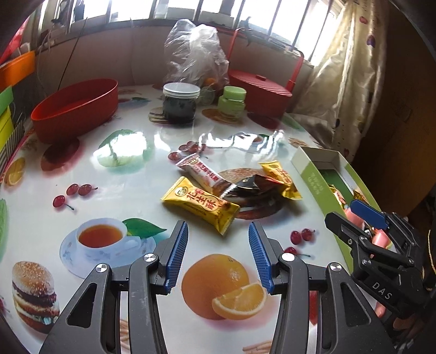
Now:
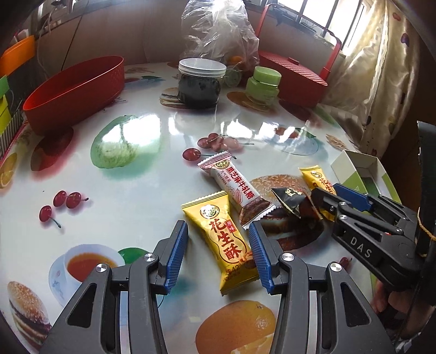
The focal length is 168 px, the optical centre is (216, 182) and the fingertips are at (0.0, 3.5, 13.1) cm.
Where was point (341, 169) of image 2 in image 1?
[298, 162]
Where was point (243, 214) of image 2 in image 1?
[212, 192]
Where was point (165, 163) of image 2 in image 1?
[154, 162]
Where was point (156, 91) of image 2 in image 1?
[144, 110]
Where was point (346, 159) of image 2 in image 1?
[302, 153]
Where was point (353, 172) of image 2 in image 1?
[308, 162]
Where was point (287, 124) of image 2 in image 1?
[252, 131]
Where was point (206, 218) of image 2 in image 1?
[180, 195]
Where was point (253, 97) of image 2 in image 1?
[223, 112]
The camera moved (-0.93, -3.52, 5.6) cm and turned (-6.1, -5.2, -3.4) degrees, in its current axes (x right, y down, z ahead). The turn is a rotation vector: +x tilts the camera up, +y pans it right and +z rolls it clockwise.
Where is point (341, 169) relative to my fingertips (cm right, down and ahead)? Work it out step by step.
Same point in image 1: (298, 162)
Lens distortion: large, but it has little effect on this depth
With the camera's turn undone = (298, 162) rotated by (6.1, 5.2, 3.4) degrees = (321, 148)
Shift in y = 148 - 169 = -21 px
Pixels from centre = 148 - 182 = -34 px
Depth = (focal length * move down - pixels from centre * move ahead) / shift = (168 * (-3.52) - (-34) * 5.6) / (-21) = (-591.36 - (-190.4)) / (-21) = -400.96 / (-21) = 19.1 cm
Right of the camera ~ 17.8 cm
Down from the camera ~ -1.9 cm
Offset = (right, down, depth) - fingertips = (17.8, -1.9, 19.1) - (0.0, 3.5, 13.1) = (17.8, -5.4, 6.0) cm
Between the fingers? no
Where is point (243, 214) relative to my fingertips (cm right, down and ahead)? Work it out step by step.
Same point in image 1: (212, 192)
Lens distortion: small
With the camera's turn undone = (212, 192) rotated by (6.1, 5.2, 3.4) degrees = (227, 174)
Shift in y = 174 - 214 = -40 px
Pixels from centre = 174 - 182 = -8 px
Depth = (focal length * move down - pixels from centre * move ahead) / shift = (168 * (-3.52) - (-8) * 5.6) / (-40) = (-591.36 - (-44.8)) / (-40) = -546.56 / (-40) = 13.7 cm
Right of the camera = (x - centre x) * depth / focal length = (243 - 216) * 13.7 / 168 = 2.2 cm
Down from the camera = (y - centre y) * depth / focal length = (214 - 182) * 13.7 / 168 = 2.6 cm
Offset = (right, down, depth) - fingertips = (2.2, 2.6, 13.7) - (0.0, 3.5, 13.1) = (2.2, -0.9, 0.6) cm
Between the fingers? maybe
